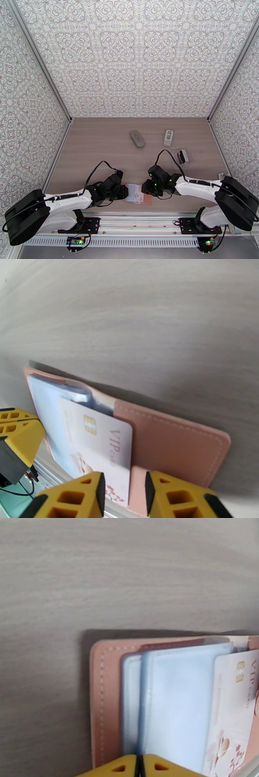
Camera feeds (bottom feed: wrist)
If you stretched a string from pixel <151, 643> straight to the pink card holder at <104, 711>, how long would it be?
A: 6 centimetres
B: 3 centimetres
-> B: 3 centimetres
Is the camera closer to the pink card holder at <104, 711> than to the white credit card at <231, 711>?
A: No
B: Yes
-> B: Yes
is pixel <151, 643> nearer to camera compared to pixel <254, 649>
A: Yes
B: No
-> A: Yes
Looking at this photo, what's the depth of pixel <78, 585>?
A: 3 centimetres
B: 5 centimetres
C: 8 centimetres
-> C: 8 centimetres
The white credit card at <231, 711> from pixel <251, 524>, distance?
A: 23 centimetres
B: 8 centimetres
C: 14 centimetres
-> C: 14 centimetres
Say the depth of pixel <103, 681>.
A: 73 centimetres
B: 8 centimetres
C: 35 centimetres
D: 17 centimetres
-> B: 8 centimetres
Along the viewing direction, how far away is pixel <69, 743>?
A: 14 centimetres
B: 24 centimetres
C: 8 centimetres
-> C: 8 centimetres
